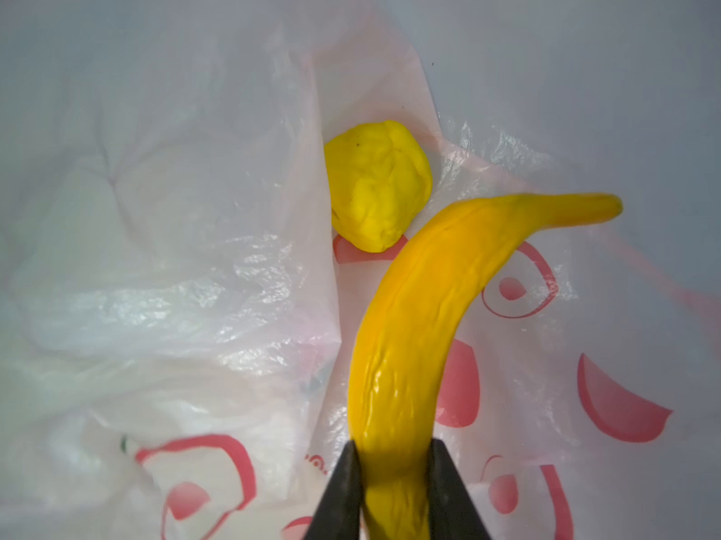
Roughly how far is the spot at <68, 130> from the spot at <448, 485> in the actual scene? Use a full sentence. The spot at <448, 485> lies at a distance from the spot at <68, 130> of about 12.7 in.
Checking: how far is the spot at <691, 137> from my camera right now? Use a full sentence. From where the picture was taken, the spot at <691, 137> is about 8.9 in away.
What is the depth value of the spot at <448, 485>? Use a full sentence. By my estimate, the spot at <448, 485> is 2.5 in from the camera.
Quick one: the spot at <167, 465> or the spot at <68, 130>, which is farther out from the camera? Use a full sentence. For the spot at <68, 130> versus the spot at <167, 465>, the deeper object is the spot at <68, 130>.
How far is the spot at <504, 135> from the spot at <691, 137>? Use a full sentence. The Euclidean distance from the spot at <504, 135> to the spot at <691, 137> measures 6.1 in.
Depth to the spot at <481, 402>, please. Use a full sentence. Seen from the camera, the spot at <481, 402> lies at a depth of 8.1 in.
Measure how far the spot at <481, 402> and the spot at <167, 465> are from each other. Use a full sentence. The 3D distance between the spot at <481, 402> and the spot at <167, 465> comes to 8.5 in.
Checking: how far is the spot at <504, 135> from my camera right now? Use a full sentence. Relative to the camera, the spot at <504, 135> sits at a depth of 9.1 in.
